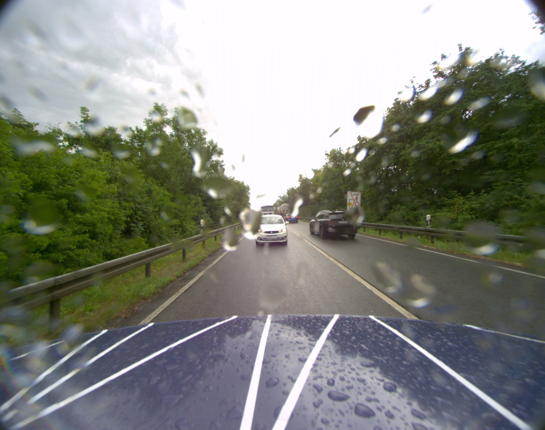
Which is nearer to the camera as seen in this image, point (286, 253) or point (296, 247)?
point (286, 253)

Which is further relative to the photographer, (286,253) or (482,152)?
(482,152)

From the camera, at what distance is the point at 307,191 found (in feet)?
154

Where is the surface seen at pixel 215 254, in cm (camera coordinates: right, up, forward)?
(-238, -163, 818)

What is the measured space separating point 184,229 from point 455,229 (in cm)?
1493

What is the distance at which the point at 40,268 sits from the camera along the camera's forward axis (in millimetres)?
3828

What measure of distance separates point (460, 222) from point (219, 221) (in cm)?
2074

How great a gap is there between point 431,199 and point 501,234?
544 cm

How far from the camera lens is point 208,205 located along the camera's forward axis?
75.3 feet

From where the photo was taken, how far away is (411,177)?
1575 cm

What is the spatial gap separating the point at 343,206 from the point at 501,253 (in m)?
22.5

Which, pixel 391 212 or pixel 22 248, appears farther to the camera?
pixel 391 212

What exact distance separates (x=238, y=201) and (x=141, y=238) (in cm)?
3820

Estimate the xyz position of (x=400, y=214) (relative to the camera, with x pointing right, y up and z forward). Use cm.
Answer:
(900, 0, 1403)

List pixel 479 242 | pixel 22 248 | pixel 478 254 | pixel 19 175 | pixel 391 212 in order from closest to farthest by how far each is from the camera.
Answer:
1. pixel 22 248
2. pixel 19 175
3. pixel 479 242
4. pixel 478 254
5. pixel 391 212

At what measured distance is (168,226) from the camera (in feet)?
32.5

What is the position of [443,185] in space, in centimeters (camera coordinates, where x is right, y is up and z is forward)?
(1023, 176, 1200)

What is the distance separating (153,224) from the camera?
32.2 ft

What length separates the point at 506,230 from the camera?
7127 millimetres

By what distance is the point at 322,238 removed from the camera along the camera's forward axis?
491 inches

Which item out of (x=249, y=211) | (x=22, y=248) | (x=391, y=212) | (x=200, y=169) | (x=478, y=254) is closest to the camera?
(x=22, y=248)

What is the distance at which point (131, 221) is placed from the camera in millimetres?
8816

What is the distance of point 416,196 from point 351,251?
1000 cm
